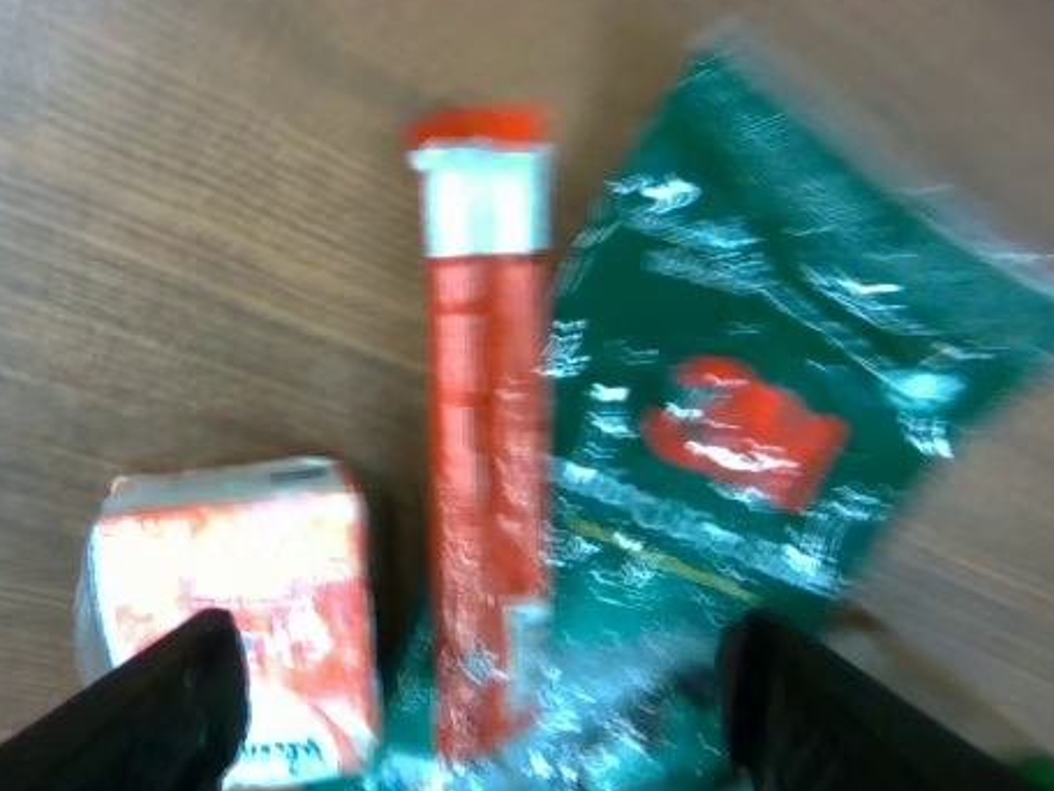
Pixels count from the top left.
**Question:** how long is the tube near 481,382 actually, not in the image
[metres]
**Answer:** 0.150 metres

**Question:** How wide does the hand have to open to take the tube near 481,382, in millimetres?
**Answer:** 26 millimetres

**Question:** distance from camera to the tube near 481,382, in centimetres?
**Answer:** 16.4 centimetres

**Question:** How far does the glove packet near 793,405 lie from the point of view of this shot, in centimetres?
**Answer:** 19.5 centimetres

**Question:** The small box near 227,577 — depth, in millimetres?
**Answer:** 156 millimetres

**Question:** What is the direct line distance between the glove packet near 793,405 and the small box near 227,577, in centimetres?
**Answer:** 14.3 centimetres

